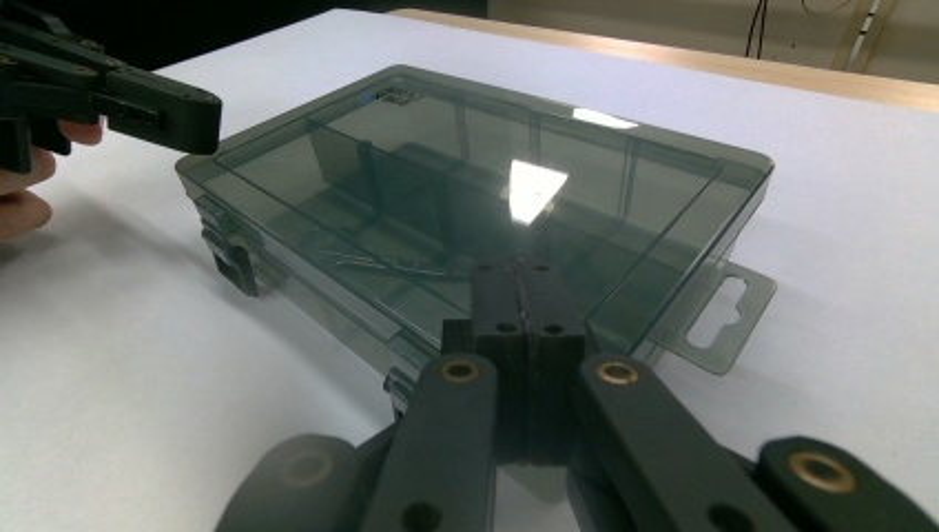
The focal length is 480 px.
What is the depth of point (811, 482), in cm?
5.0
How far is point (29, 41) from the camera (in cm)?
18.7
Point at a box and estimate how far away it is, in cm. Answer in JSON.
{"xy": [435, 193], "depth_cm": 20.0}
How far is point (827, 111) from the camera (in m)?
0.278
